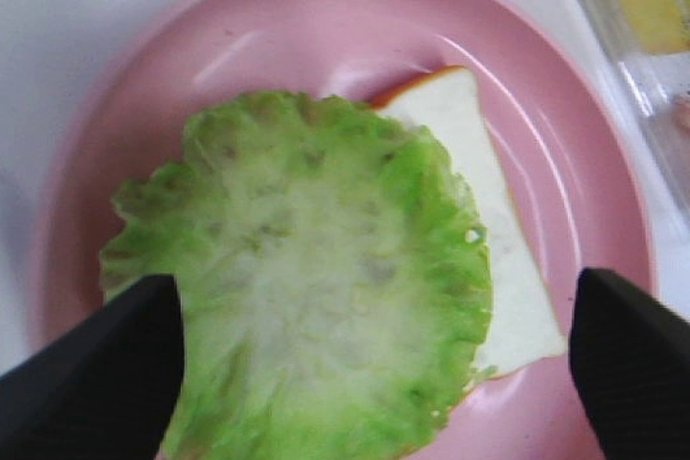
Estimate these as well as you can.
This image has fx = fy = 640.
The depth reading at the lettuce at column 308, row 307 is 7.2in.
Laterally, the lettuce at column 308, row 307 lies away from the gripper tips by 0.7in left.
